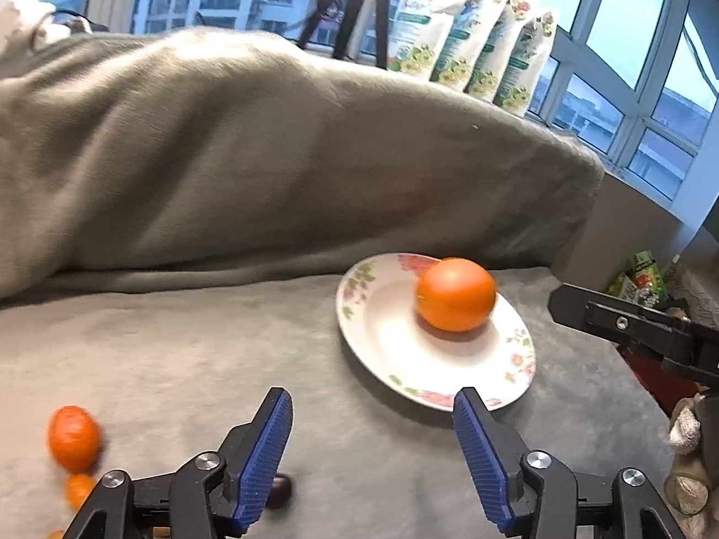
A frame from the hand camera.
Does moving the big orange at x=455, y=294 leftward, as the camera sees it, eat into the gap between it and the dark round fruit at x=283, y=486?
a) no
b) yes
b
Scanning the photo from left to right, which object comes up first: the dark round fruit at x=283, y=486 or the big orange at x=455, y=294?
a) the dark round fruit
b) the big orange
a
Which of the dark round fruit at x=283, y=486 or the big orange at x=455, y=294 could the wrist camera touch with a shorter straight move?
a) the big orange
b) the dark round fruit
b
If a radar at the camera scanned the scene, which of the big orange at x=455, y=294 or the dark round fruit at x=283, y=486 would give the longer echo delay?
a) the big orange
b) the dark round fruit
a
